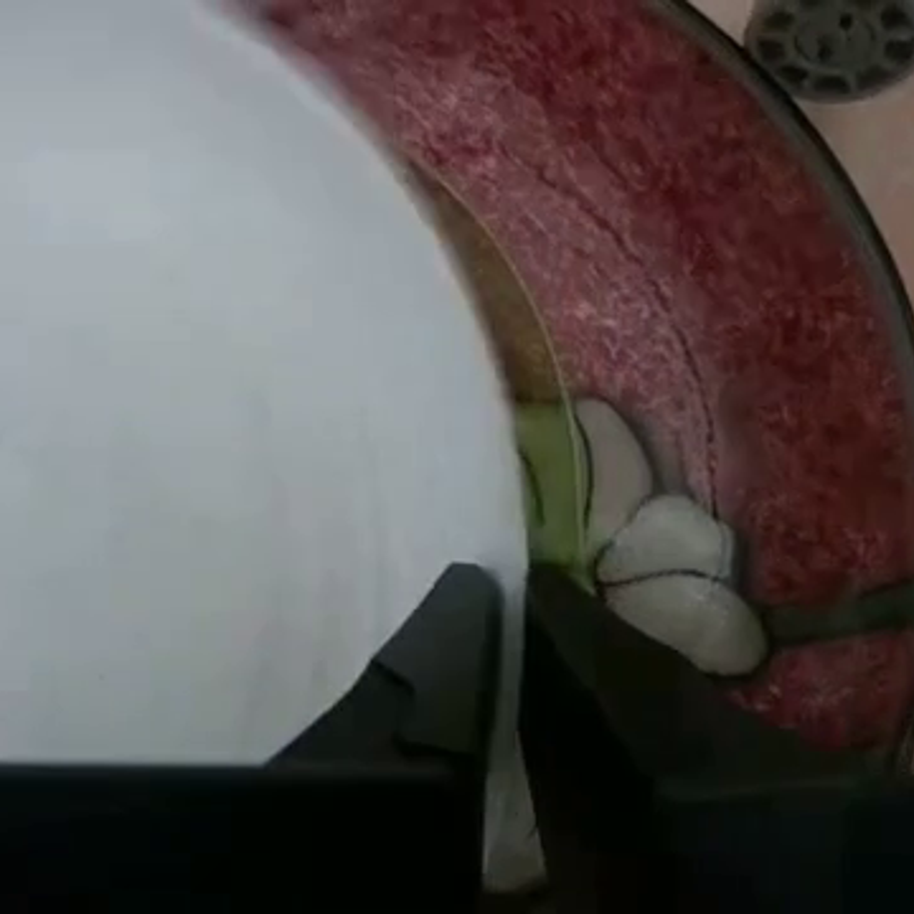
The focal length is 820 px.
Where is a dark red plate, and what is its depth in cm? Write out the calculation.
Position in the image: (643, 176)
Opposite edges: (575, 390), (855, 196)
Size in the image = √((855 − 575)² + (390 − 196)²) = 341 px
Real size ≈ 5.4 cm
Depth = focal length × real size ÷ size in the image = 820 × 5.4 ÷ 341 = 13.0 cm
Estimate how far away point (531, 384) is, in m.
0.148
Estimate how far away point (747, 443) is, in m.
0.136
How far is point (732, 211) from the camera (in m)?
0.138
